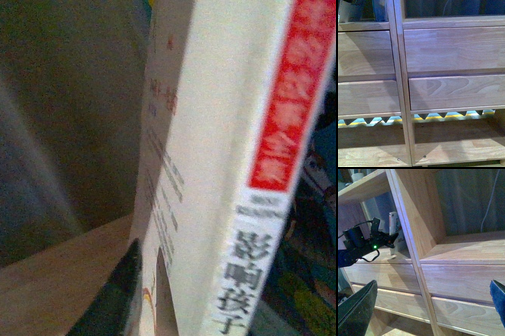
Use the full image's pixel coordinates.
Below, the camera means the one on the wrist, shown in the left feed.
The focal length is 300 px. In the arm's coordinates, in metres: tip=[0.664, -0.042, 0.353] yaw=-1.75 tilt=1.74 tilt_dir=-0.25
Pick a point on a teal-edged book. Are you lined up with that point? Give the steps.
Teal-edged book: pixel (332, 228)
Spot straight below the gripper: (164, 250)
Gap right in the image ≈ 0.060 m
Gap up in the image ≈ 0.012 m
Image right, in the arm's axes = (cos(yaw), sin(yaw)) = (cos(-1.75), sin(-1.75)) = (-0.178, -0.984)
Image up, in the arm's axes = (-sin(yaw), cos(yaw)) = (0.984, -0.178)
Move = gap right × image right + gap up × image up = 0.060 × (-0.178, -0.984) + 0.012 × (0.984, -0.178) = (0.001, -0.061) m
Target = tip + move = (0.664, -0.042) + (0.001, -0.061) = (0.665, -0.103) m
Distance to move = √(0.001² + (-0.061)²) = 0.061 m
Lined up (within 0.02 m)? 0.061 ≥ 0.02, so no
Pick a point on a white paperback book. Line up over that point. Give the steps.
White paperback book: pixel (215, 152)
Spot straight below the gripper: (164, 250)
Gap right in the image ≈ 0.020 m
Gap up in the image ≈ -0.029 m (measured parallel to the ground, though from here the point appears above the landing spot)
Image right, in the arm's axes = (cos(yaw), sin(yaw)) = (cos(-1.75), sin(-1.75)) = (-0.178, -0.984)
Image up, in the arm's axes = (-sin(yaw), cos(yaw)) = (0.984, -0.178)
Move = gap right × image right + gap up × image up = 0.020 × (-0.178, -0.984) + (-0.029) × (0.984, -0.178) = (-0.032, -0.015) m
Target = tip + move = (0.664, -0.042) + (-0.032, -0.015) = (0.632, -0.057) m
Distance to move = √((-0.032)² + (-0.015)²) = 0.035 m
Lined up before the move (within 0.02 m)? 0.035 ≥ 0.02, so no
